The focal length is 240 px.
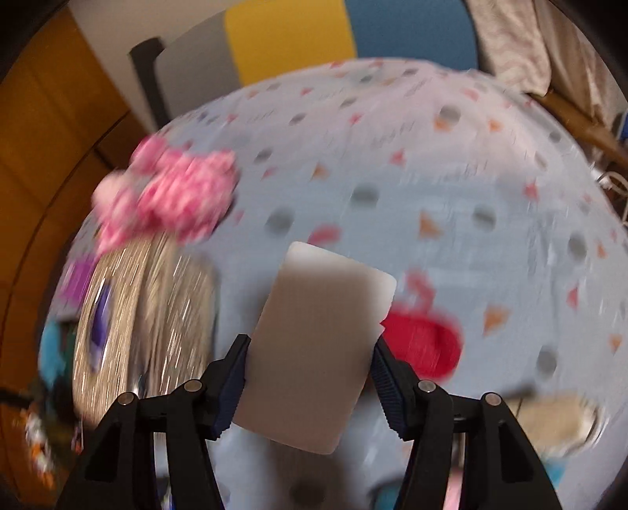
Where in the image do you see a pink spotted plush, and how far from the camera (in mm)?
[169, 195], 223 mm

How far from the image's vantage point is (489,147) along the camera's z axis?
0.21m

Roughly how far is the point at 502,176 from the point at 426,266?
0.17m

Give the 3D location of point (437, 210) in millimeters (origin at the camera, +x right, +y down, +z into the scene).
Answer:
(138, -67, 224)

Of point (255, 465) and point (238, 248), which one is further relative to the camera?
point (238, 248)

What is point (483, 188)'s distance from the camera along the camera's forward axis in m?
0.22

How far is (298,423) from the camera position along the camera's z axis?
0.10 meters

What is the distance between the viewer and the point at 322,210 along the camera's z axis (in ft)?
0.86

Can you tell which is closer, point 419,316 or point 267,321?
point 267,321

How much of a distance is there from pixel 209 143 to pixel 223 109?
13.6 centimetres

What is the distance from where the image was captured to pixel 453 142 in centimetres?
24.0

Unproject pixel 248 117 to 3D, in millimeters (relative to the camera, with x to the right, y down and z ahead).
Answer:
(-127, -333, 423)

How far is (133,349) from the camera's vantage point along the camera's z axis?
0.411 feet

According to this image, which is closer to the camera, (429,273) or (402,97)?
(429,273)

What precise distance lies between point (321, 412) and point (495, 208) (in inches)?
10.65

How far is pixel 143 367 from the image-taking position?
12.5 centimetres

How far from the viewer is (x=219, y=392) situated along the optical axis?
7.0 cm

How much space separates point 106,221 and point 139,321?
214 mm
